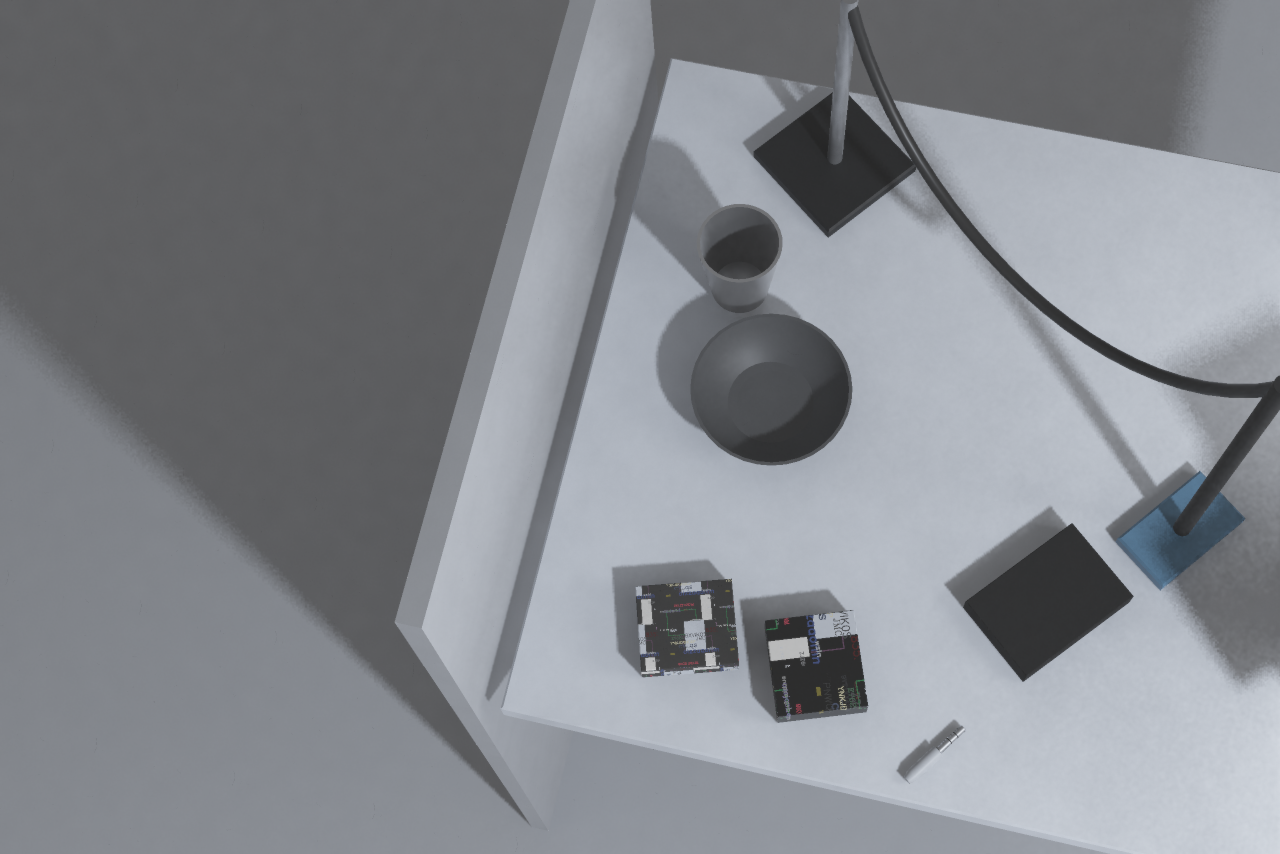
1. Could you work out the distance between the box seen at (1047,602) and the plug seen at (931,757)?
0.16 m.
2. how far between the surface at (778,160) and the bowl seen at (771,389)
0.22 m.
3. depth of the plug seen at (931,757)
1.71 m.
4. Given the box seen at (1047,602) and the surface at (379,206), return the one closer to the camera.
The box seen at (1047,602).
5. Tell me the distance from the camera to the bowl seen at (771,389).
1.83 m.
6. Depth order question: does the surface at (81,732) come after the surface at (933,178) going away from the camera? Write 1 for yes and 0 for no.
1
